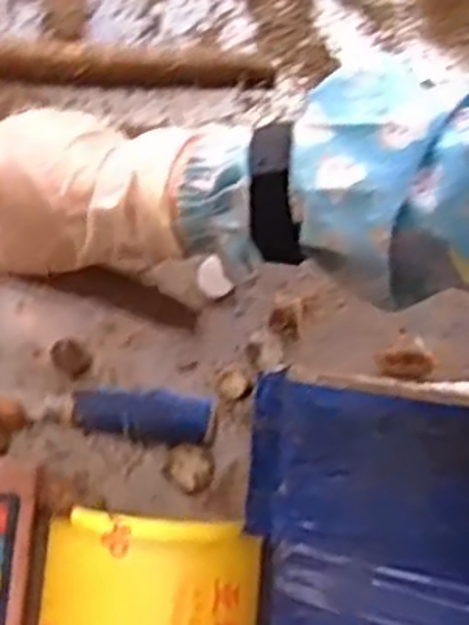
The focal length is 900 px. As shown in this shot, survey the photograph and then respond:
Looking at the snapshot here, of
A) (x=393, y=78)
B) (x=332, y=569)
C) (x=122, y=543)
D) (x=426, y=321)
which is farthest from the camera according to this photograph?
(x=426, y=321)

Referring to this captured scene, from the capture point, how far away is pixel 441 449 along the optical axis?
46.0cm

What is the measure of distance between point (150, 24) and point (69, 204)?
0.193 m

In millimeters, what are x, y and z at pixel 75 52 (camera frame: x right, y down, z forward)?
(-96, -156, 528)

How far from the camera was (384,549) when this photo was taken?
0.454 m

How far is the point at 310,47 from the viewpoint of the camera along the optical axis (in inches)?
21.61

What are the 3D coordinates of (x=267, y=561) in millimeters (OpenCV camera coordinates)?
(16, 123, 456)

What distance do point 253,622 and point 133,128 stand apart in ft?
0.956

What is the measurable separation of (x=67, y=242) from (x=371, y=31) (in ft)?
0.832

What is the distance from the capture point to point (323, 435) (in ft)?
1.500

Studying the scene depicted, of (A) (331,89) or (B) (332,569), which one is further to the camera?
(B) (332,569)

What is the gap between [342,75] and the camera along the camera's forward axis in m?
0.381

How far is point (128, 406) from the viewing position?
49.7 centimetres

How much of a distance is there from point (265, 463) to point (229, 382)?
0.058 meters

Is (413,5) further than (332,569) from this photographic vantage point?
Yes

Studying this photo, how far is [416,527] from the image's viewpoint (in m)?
0.454

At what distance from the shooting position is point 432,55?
1.816 feet

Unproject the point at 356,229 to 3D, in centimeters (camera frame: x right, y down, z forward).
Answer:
(4.9, -3.3, 36.3)

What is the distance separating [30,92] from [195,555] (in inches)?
11.82

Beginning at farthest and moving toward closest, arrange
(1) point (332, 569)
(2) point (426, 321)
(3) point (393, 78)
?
(2) point (426, 321) > (1) point (332, 569) > (3) point (393, 78)

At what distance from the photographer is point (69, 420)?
0.507m

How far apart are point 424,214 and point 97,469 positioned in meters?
0.253

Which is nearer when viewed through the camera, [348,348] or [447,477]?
[447,477]
